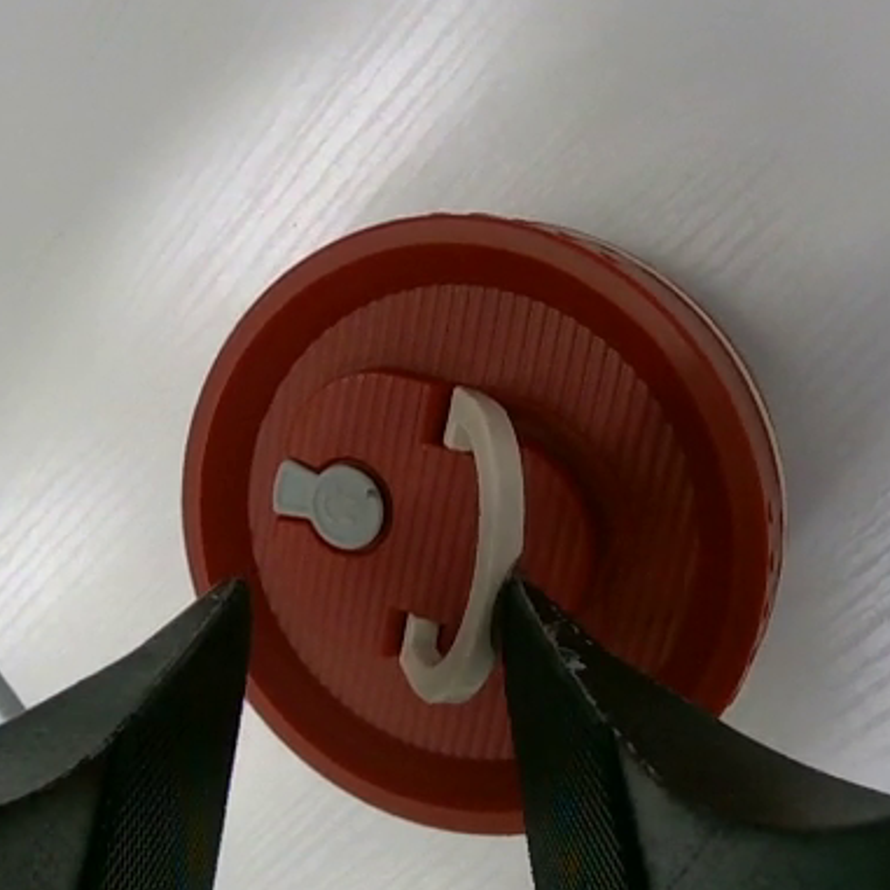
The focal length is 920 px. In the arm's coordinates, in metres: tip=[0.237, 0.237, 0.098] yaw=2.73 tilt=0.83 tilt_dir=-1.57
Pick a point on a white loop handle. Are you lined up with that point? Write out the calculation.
White loop handle: pixel (480, 430)
Where the gripper would land if it went straight down: (420, 563)
Gap right in the picture ≈ 0.013 m
Gap up in the picture ≈ 0.025 m
Picture right, in the arm's axes = (cos(yaw), sin(yaw)) = (cos(2.73), sin(2.73)) = (-0.916, 0.400)
Picture up, in the arm's axes = (-sin(yaw), cos(yaw)) = (-0.400, -0.916)
Move = gap right × picture right + gap up × picture up = 0.013 × (-0.916, 0.400) + 0.025 × (-0.400, -0.916) = (-0.022, -0.018) m
Target = tip + move = (0.237, 0.237) + (-0.022, -0.018) = (0.215, 0.219) m
Distance to move = √((-0.022)² + (-0.018)²) = 0.028 m
Lined up (within 0.02 m)? 0.028 ≥ 0.02, so no
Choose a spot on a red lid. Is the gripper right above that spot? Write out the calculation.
Red lid: pixel (645, 442)
Where the gripper would land if it went straight down: (420, 563)
Gap right in the picture ≈ 0.040 m
Gap up in the picture ≈ 0.024 m
Picture right, in the arm's axes = (cos(yaw), sin(yaw)) = (cos(2.73), sin(2.73)) = (-0.916, 0.400)
Picture up, in the arm's axes = (-sin(yaw), cos(yaw)) = (-0.400, -0.916)
Move = gap right × picture right + gap up × picture up = 0.040 × (-0.916, 0.400) + 0.024 × (-0.400, -0.916) = (-0.046, -0.006) m
Target = tip + move = (0.237, 0.237) + (-0.046, -0.006) = (0.191, 0.231) m
Distance to move = √((-0.046)² + (-0.006)²) = 0.046 m
Lined up (within 0.02 m)? 0.046 ≥ 0.02, so no
